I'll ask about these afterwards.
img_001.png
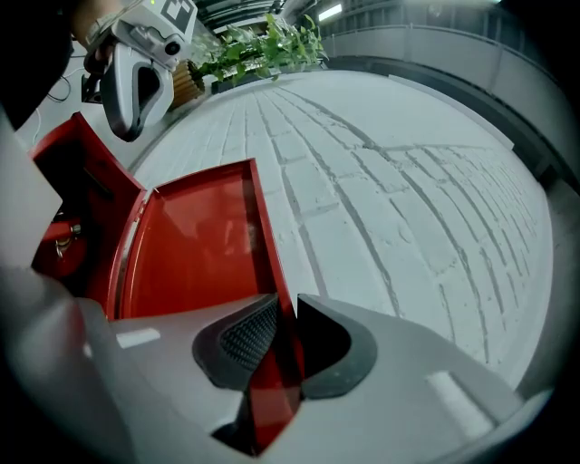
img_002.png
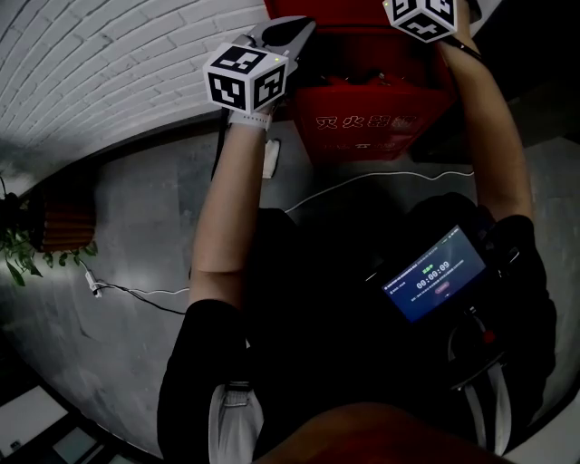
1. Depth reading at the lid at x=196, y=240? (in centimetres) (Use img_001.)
14.9
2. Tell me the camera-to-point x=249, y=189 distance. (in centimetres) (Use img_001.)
18.6
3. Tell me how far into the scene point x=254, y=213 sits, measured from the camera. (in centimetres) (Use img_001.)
16.6
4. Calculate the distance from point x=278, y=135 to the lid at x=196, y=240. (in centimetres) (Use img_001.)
28.6
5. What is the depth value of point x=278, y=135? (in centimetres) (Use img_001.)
28.7
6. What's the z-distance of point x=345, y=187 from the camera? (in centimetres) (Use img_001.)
17.9
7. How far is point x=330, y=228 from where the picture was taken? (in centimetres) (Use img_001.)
15.2
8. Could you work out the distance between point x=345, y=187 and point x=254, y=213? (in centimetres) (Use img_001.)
12.8
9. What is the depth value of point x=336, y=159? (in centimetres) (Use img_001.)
21.3
